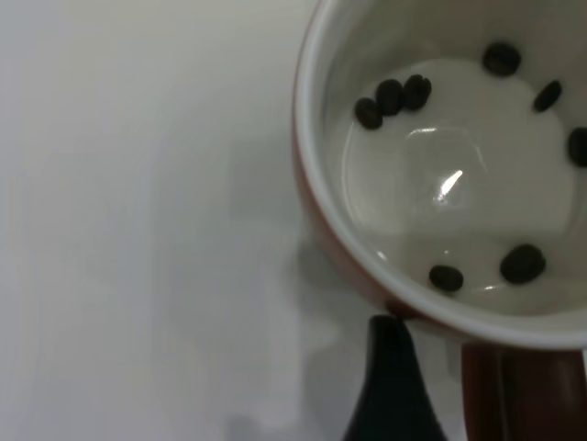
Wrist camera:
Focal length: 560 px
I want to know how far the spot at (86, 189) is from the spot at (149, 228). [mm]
31 mm
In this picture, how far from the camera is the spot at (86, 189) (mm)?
229 mm
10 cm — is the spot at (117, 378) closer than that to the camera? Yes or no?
No
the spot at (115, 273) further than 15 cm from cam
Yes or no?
Yes
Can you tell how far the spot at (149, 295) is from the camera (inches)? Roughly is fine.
9 in
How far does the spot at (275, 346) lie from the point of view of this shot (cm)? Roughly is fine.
20 cm
